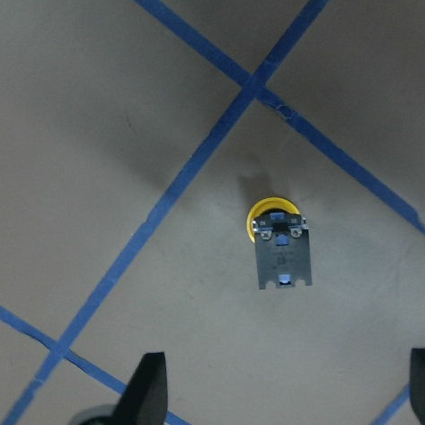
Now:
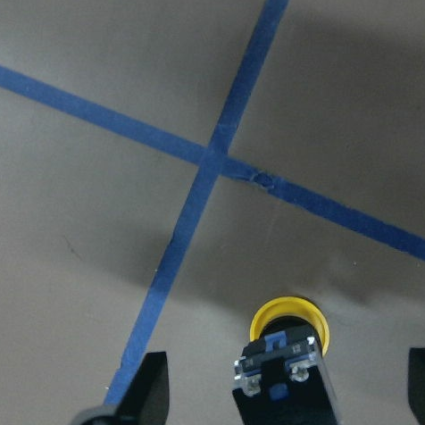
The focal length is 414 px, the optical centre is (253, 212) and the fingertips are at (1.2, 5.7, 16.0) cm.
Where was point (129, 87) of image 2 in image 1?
[206, 10]
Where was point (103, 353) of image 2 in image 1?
[135, 208]
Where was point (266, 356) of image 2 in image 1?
[275, 221]
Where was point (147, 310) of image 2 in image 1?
[176, 184]
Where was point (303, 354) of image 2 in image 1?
[297, 224]
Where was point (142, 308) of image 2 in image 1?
[173, 181]
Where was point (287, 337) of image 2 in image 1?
[286, 215]
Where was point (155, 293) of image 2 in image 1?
[186, 173]
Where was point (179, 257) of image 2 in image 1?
[210, 151]
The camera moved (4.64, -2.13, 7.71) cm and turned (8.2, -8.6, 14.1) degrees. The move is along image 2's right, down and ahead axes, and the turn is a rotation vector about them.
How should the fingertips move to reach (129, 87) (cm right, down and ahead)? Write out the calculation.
In image 1: (206, 10)
Lens distortion: small
With the camera's turn undone = (206, 10) rotated by (-8.2, 8.6, -14.1) degrees = (231, 89)
Disparity in x = 231 - 129 = 102 px
Pixels from centre = 231 - 253 = -22 px
Depth = (focal length * move right - pixels from centre * move ahead) / disparity = (414 * 4.64 - (-22) * 7.71) / 102 = (1920.96 - (-169.62)) / 102 = 2090.58 / 102 = 20.5 cm
Right of the camera = (x - centre x) * depth / focal length = (129 - 253) * 20.5 / 414 = -6.1 cm
Down from the camera = (y - centre y) * depth / focal length = (87 - 212) * 20.5 / 414 = -6.2 cm
Offset = (right, down, depth) - fingertips = (-6.1, -6.2, 20.5) - (1.2, 5.7, 16.0) = (-7.3, -11.9, 4.5) cm
If I closed now, would that point be between the fingertips? no
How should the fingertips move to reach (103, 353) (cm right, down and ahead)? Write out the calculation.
In image 1: (135, 208)
Lens distortion: small
With the camera's turn undone = (135, 208) rotated by (-8.2, 8.6, -14.1) degrees = (208, 287)
Disparity in x = 208 - 103 = 105 px
Pixels from centre = 208 - 253 = -45 px
Depth = (focal length * move right - pixels from centre * move ahead) / disparity = (414 * 4.64 - (-45) * 7.71) / 105 = (1920.96 - (-346.95)) / 105 = 2267.91 / 105 = 21.6 cm
Right of the camera = (x - centre x) * depth / focal length = (103 - 253) * 21.6 / 414 = -7.8 cm
Down from the camera = (y - centre y) * depth / focal length = (353 - 212) * 21.6 / 414 = 7.4 cm
Offset = (right, down, depth) - fingertips = (-7.8, 7.4, 21.6) - (1.2, 5.7, 16.0) = (-9.0, 1.7, 5.6) cm
If I closed now, would that point be between the fingertips? no
